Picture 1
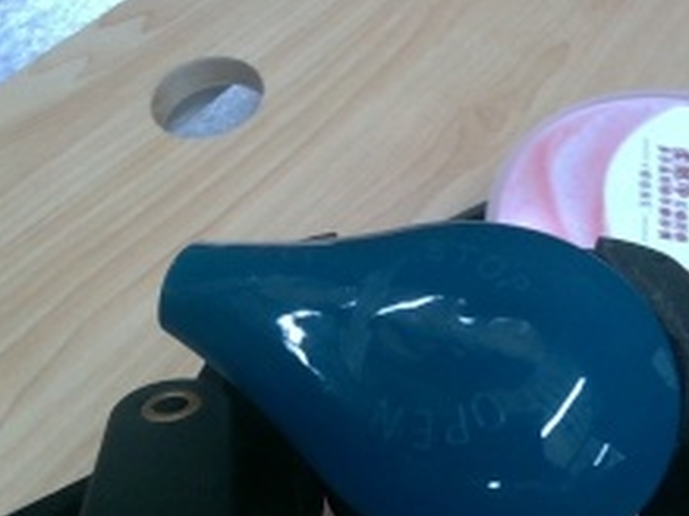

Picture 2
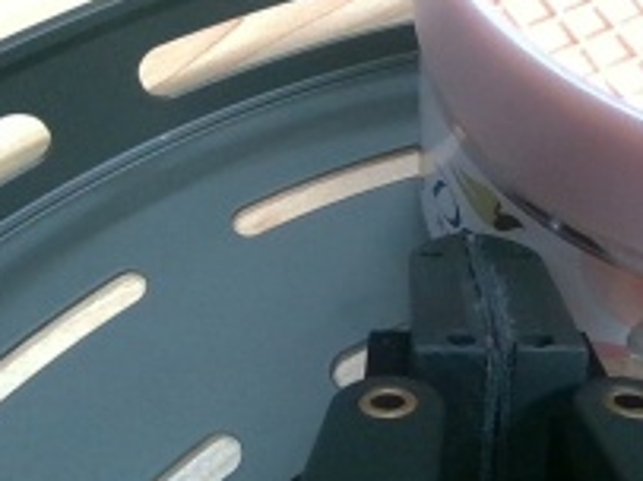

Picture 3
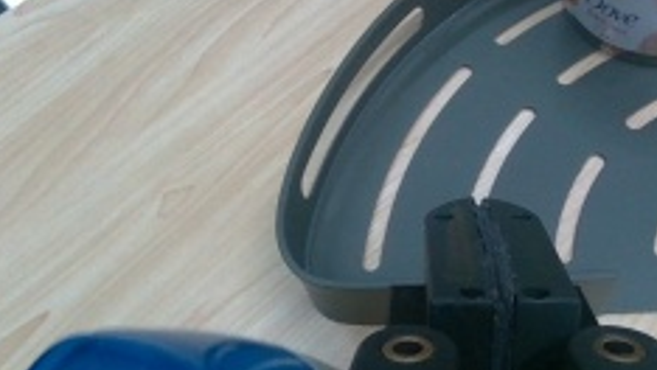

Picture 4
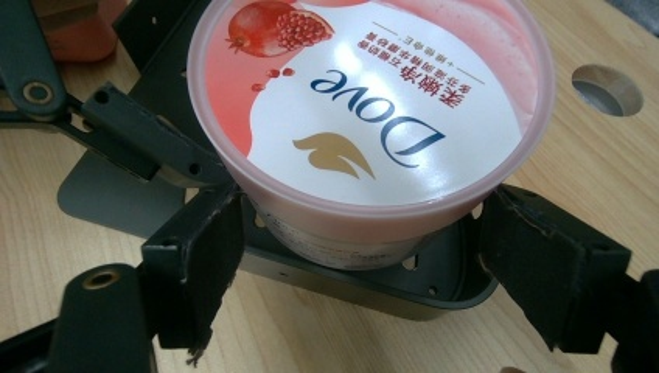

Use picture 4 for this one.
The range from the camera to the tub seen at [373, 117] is 2.8 in.
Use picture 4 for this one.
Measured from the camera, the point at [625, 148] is 8.7 in away.
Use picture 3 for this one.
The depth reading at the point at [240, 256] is 11.0 in.
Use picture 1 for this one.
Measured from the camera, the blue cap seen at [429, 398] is 2.7 in away.
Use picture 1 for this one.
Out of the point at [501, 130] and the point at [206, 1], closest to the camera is the point at [501, 130].
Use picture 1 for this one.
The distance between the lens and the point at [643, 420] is 2.7 in.
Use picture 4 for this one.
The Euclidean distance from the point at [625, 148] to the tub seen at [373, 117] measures 9.4 in.
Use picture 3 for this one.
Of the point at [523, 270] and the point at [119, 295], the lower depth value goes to the point at [523, 270].
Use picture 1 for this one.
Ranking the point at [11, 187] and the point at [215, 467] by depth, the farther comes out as the point at [11, 187].
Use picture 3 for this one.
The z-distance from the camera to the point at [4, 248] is 12.3 in.
